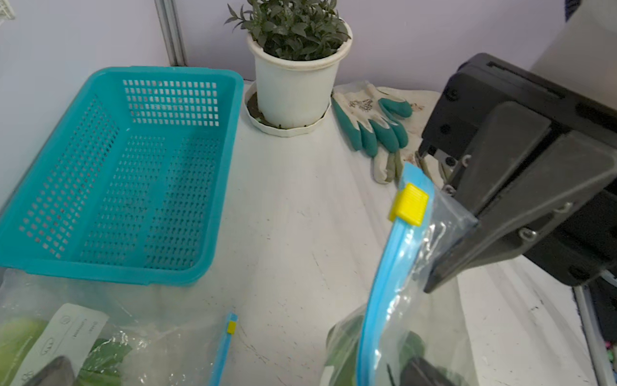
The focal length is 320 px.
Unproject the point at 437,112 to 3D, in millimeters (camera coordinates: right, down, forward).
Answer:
(71, -43, 204)

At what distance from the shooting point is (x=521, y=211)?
0.151 metres

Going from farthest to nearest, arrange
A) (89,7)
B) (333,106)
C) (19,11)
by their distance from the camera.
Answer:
(333,106)
(89,7)
(19,11)

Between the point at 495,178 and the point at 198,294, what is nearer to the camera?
the point at 495,178

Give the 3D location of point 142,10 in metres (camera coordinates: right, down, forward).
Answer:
(-0.324, -0.334, 0.581)

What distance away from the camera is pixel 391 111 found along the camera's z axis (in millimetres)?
628

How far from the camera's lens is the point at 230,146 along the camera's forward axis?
16.84 inches

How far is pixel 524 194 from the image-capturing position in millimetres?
153

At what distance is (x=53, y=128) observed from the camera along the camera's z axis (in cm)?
42.4

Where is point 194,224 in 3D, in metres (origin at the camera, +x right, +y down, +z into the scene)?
(-0.173, 0.044, 0.467)

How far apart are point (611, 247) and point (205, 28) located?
2.297 feet

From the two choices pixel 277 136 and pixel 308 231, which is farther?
pixel 277 136

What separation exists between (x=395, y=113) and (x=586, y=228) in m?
0.466

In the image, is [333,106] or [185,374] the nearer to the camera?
[185,374]

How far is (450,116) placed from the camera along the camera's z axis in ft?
0.653

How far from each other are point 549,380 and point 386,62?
516 mm

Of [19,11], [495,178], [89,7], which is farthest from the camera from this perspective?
[89,7]

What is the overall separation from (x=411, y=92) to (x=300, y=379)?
53.6 centimetres

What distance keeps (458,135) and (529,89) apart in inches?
1.45

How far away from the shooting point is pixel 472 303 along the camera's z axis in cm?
45.6

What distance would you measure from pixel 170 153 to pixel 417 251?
19.62 inches

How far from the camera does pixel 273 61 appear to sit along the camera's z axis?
48.3cm

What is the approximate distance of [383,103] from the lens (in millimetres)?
637
